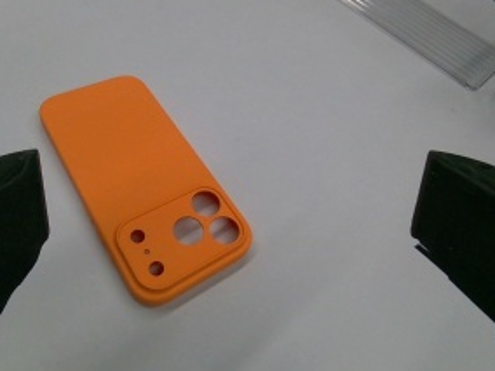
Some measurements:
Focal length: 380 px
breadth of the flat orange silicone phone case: 74 mm
